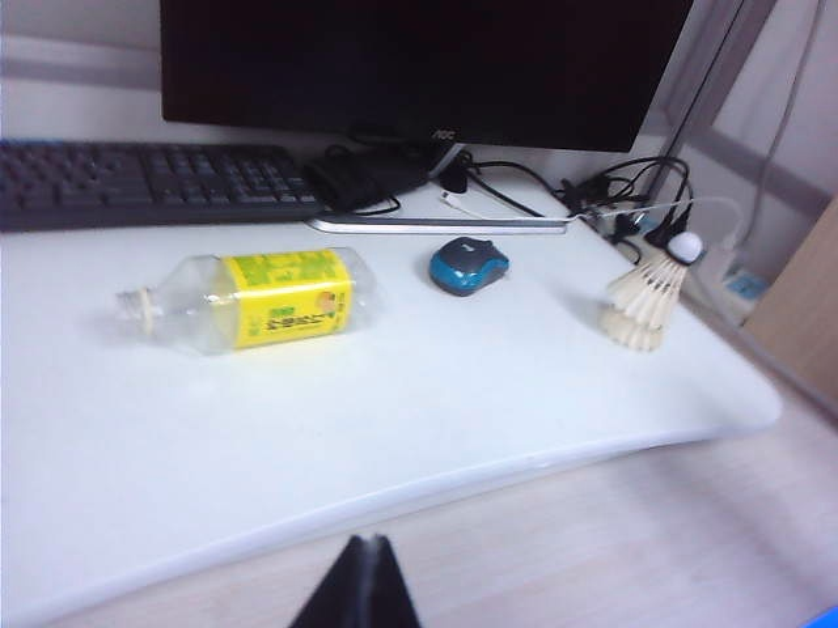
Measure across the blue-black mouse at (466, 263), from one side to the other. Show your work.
Physical span ~ 5.4 cm
Edge pixels: (453, 240), (480, 287)
Span in the image = sqrt((480 - 453)**2 + (287 - 240)**2) = 54 px
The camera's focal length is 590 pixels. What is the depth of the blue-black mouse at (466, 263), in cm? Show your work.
Depth = focal length * physical span / span in the image = 590 * 5.4 / 54 = 59.0 cm
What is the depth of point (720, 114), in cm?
89.4
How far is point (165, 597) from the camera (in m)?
0.34
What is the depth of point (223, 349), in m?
0.42
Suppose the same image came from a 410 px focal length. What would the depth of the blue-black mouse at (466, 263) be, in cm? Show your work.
Depth = focal length * physical span / span in the image = 410 * 5.4 / 54 = 41.0 cm
